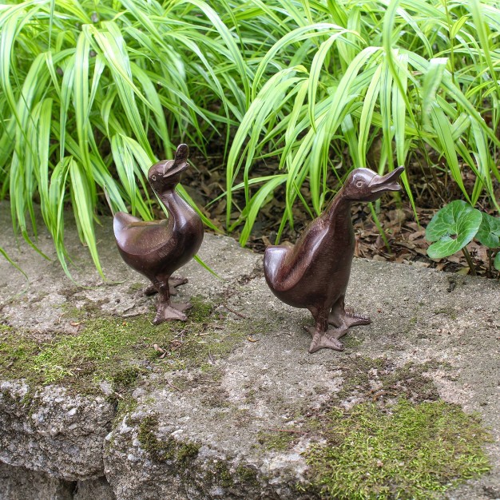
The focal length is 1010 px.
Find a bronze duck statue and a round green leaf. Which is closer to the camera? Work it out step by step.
Bronze duck statue: at (326, 259), depth ≈ 86.4 cm
Round green leaf: at (452, 228), depth ≈ 96.6 cm
Depths: 86.4 < 96.6
Closer: bronze duck statue
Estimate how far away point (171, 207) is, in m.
0.926
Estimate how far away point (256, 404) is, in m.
0.850
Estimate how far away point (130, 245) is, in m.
0.957
